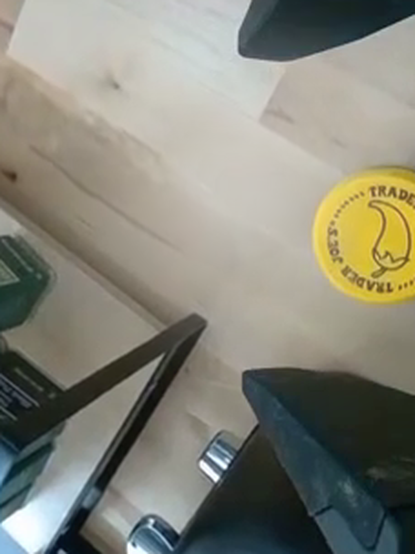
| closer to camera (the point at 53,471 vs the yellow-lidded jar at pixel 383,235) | yellow-lidded jar at pixel 383,235 |
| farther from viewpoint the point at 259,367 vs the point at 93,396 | point at 259,367 |
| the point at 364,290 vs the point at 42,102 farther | point at 42,102 |
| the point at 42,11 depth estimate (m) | 0.38 |
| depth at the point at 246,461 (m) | 0.24 |
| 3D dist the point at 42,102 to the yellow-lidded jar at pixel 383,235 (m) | 0.27 |
